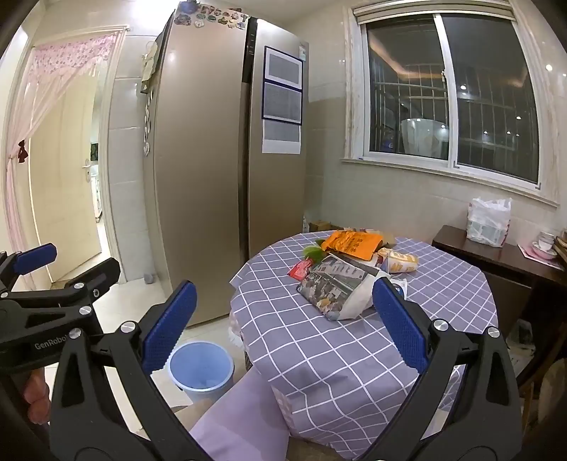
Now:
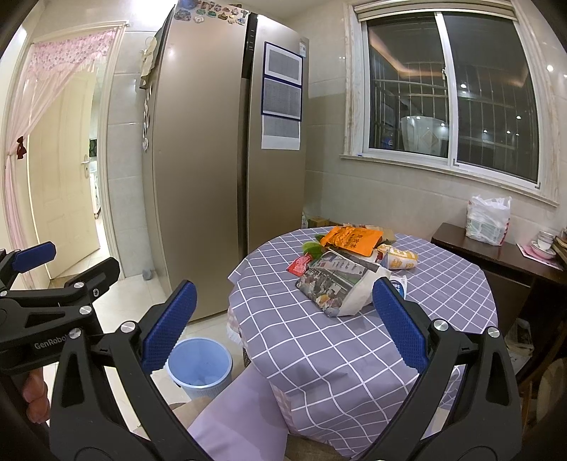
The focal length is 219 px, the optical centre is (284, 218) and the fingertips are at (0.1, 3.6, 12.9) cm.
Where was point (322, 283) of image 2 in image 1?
[322, 287]
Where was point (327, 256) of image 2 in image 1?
[328, 260]
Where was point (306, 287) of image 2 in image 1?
[306, 291]
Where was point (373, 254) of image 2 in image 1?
[373, 258]
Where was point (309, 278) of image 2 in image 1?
[310, 282]
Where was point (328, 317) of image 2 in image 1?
[329, 320]
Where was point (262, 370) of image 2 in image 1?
[263, 373]
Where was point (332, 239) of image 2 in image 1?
[332, 243]
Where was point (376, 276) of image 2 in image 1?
[376, 277]
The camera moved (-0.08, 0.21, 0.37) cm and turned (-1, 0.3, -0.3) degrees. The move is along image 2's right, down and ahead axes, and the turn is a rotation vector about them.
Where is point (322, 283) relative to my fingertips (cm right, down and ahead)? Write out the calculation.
Same point in image 1: (322, 287)
Lens distortion: small
Without the rotation = (322, 287) rotated by (1, -0.3, 0.3) degrees = (320, 283)
Shift in x = 320 - 322 = -2 px, too small to triangulate
Depth ~ 33.4 cm
Right of the camera ~ 6.0 cm
Down from the camera ~ 10.4 cm
From the fingertips = (right, down, depth) - fingertips = (6.0, 10.4, 33.4) - (0.1, 3.6, 12.9) = (5.9, 6.8, 20.5) cm
Between the fingers? no
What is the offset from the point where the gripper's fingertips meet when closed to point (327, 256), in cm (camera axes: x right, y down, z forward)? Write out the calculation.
Same point in image 1: (328, 260)
Lens distortion: small
Without the rotation = (328, 260) rotated by (1, -0.3, 0.3) degrees = (326, 256)
Shift in x = 326 - 327 = -1 px, too small to triangulate
Depth ~ 36.9 cm
Right of the camera ~ 7.4 cm
Down from the camera ~ 6.5 cm
From the fingertips = (right, down, depth) - fingertips = (7.4, 6.5, 36.9) - (0.1, 3.6, 12.9) = (7.3, 2.9, 24.0) cm
Between the fingers? no
